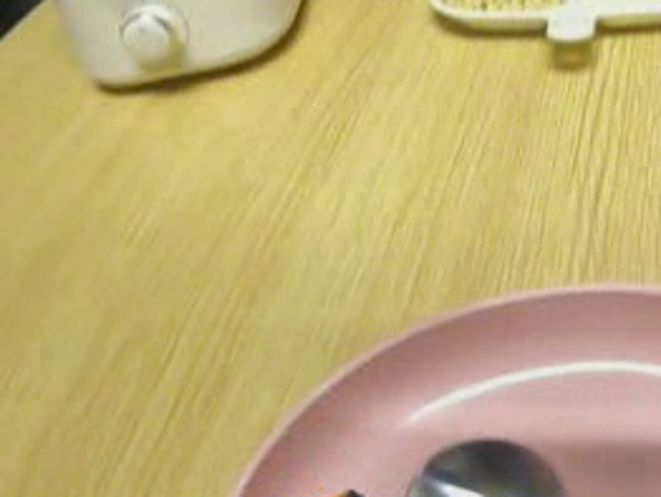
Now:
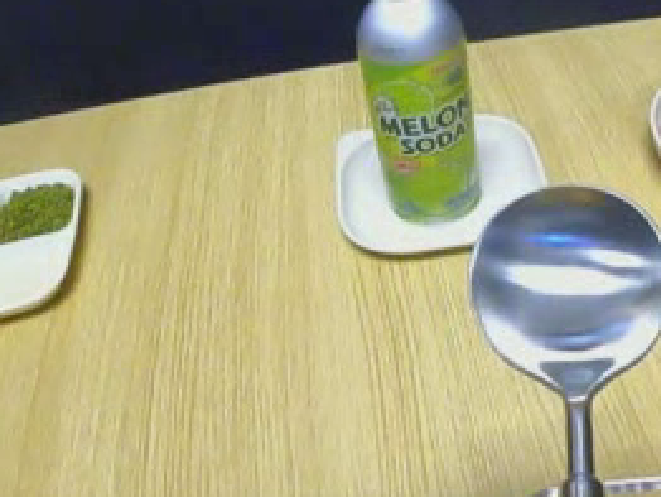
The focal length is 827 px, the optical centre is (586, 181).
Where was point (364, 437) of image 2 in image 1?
out of view
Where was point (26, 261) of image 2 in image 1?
out of view
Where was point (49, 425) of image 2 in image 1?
out of view
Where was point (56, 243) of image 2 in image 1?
out of view
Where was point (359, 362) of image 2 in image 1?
out of view
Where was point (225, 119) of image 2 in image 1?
out of view
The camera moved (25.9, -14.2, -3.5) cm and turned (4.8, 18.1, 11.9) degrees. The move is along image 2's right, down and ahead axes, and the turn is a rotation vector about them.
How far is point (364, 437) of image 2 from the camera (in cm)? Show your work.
Match in image 1: out of view, so can't triangulate
Depth by eye ≈ 39.4 cm
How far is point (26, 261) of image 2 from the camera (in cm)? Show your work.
Match in image 1: out of view, so can't triangulate
Depth by eye ≈ 47.7 cm
